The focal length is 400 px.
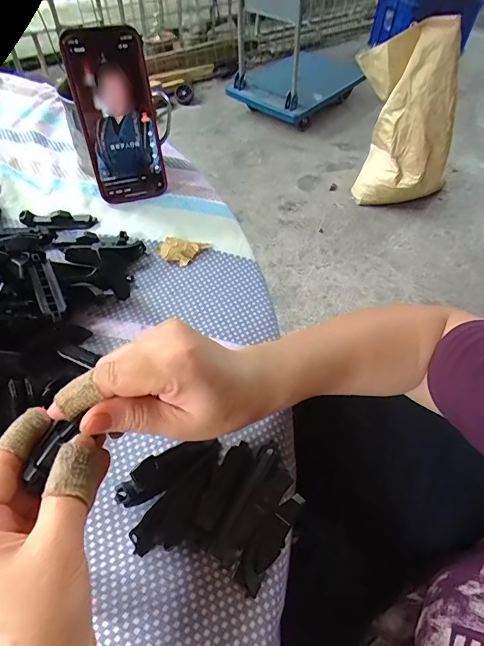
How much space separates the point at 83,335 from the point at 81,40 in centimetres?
28.3

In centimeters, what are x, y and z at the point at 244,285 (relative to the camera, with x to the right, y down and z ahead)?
(0.3, -3.7, 39.1)

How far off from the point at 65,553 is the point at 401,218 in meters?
1.822

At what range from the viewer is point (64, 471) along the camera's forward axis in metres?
0.187

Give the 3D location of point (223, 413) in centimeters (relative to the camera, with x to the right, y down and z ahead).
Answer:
(-1.0, 5.1, 22.6)

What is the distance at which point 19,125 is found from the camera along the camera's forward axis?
0.553 metres

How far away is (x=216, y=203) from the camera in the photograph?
18.39 inches

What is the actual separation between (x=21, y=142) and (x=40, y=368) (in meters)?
0.377

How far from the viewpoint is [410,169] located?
169.7cm

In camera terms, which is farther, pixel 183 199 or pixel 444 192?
pixel 444 192

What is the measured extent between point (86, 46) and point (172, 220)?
178 mm

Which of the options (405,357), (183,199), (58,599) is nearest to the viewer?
(58,599)

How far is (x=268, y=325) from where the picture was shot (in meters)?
0.360

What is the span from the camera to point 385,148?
66.79 inches

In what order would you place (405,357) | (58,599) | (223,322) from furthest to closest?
(223,322) → (405,357) → (58,599)

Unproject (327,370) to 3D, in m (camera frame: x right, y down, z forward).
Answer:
(0.061, 0.034, 0.284)

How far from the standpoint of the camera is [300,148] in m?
2.096

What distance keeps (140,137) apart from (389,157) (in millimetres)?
1547

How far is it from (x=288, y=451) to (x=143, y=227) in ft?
0.902

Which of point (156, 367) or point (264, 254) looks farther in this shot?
point (264, 254)

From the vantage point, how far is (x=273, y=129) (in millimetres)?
2286

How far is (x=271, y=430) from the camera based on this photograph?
300 mm

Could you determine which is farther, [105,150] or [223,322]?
[105,150]
